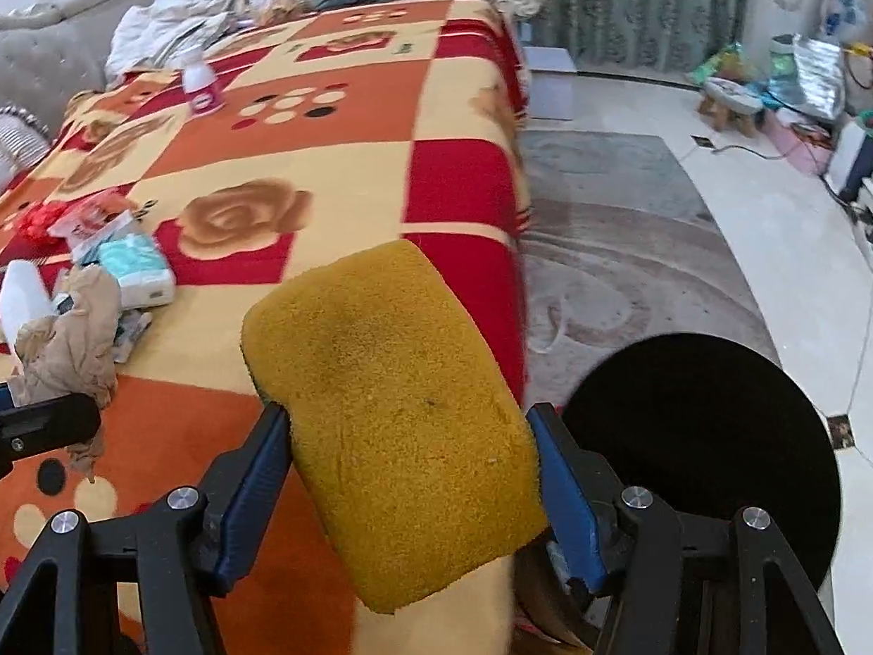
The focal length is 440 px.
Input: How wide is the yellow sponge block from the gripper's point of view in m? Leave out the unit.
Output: 0.056
